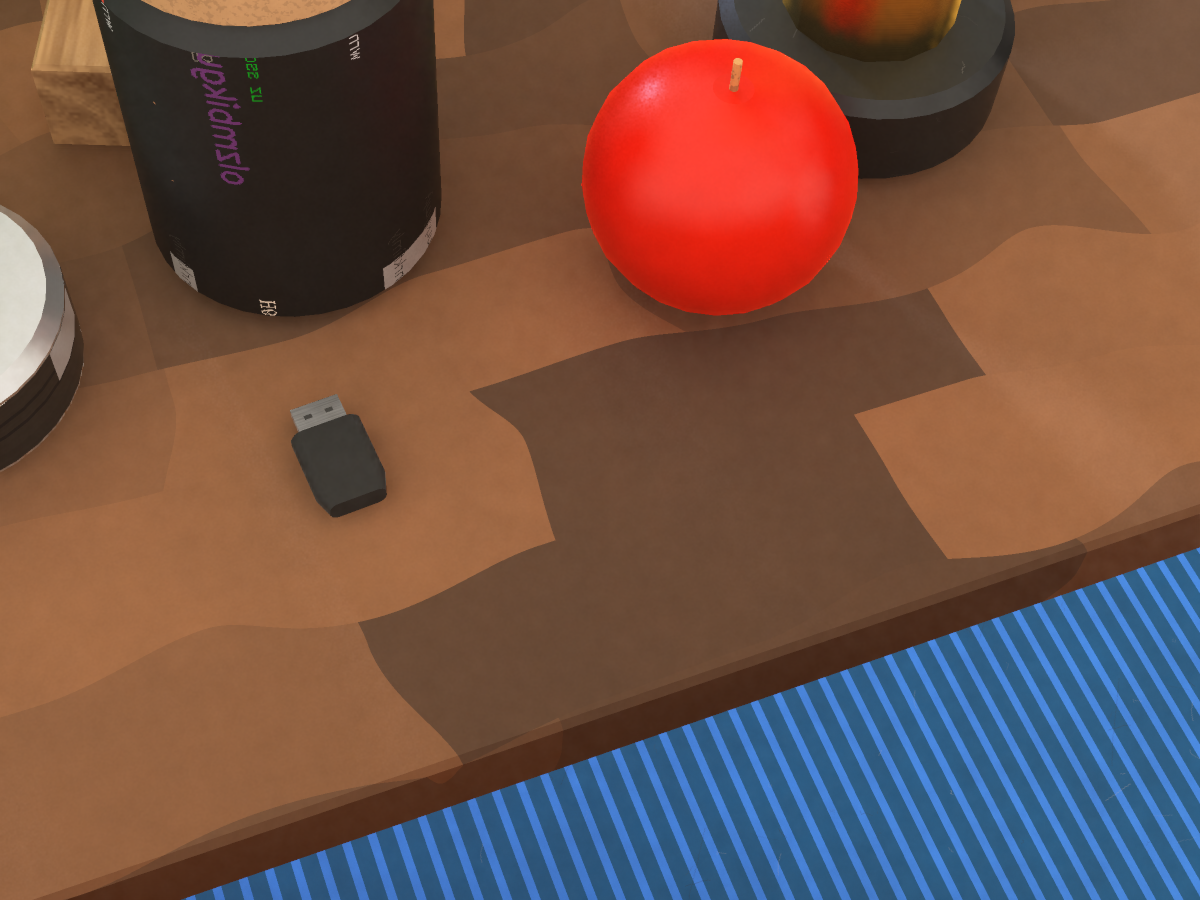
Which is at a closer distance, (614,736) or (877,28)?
(614,736)

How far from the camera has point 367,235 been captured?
0.492 meters

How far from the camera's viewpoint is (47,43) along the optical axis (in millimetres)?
524

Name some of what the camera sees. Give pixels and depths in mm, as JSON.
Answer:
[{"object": "plug", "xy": [337, 457], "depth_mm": 482}]

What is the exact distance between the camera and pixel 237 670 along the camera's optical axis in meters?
0.456

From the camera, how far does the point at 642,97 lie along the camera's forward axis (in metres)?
0.481

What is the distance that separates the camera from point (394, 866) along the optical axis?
52.57 inches

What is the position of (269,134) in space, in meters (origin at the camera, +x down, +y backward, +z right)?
(-0.080, -0.445, -0.084)

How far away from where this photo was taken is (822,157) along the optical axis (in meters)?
0.477

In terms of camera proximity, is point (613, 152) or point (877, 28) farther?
point (877, 28)

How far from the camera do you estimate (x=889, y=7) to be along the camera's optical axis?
517mm

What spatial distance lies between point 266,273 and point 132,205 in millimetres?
71

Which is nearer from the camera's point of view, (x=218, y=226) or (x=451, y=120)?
(x=218, y=226)

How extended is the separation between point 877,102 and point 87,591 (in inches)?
10.57

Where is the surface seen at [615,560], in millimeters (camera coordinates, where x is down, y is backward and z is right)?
(30, -479, 4)

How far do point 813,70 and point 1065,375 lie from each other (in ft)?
0.391

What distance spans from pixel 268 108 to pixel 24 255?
0.093 meters

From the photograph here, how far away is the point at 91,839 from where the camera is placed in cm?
43.1
